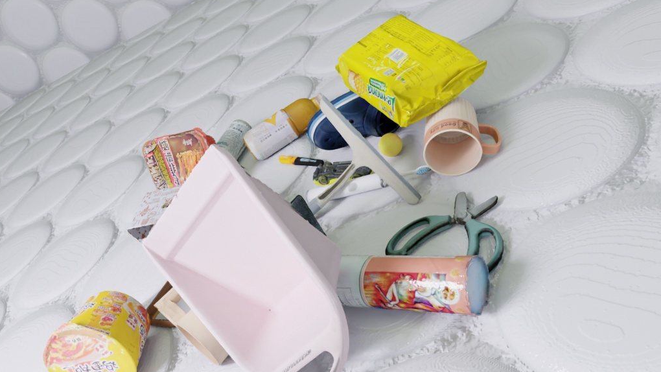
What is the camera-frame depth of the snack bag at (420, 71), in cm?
96.5
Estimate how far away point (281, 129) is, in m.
1.199
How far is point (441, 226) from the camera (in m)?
0.784
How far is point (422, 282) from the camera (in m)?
0.700
